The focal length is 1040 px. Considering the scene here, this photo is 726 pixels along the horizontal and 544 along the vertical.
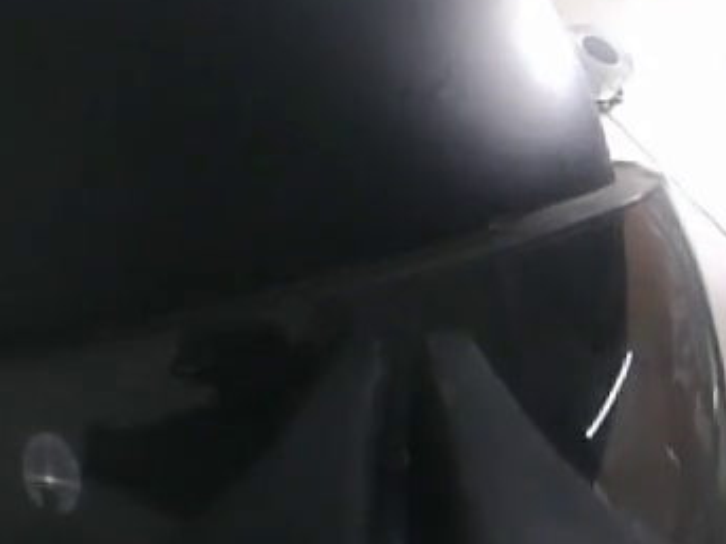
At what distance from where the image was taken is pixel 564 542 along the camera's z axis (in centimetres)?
7.5

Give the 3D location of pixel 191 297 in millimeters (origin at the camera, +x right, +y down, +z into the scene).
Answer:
(-21, 3, 128)

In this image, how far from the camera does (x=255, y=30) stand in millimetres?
136

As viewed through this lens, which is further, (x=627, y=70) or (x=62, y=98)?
(x=627, y=70)

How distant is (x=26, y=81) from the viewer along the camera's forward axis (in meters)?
0.130

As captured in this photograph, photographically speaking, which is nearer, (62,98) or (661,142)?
(62,98)

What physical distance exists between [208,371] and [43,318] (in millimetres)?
20

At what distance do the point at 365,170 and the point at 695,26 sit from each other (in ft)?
3.438

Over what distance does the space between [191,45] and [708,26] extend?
3.516 feet

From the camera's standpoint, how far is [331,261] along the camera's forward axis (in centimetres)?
13.3

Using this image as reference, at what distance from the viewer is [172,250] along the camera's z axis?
129 millimetres

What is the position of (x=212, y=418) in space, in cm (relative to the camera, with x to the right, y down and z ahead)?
(-1.8, 1.7, 12.7)

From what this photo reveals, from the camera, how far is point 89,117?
130mm

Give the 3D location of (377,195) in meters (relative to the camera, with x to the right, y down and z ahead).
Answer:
(0.002, -0.010, 0.136)

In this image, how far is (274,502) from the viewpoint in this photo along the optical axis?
81 mm

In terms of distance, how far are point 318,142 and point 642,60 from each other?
93.0 centimetres

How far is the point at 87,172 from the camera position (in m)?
0.129

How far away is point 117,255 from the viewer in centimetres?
12.8

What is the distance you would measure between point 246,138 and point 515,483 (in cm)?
6.5
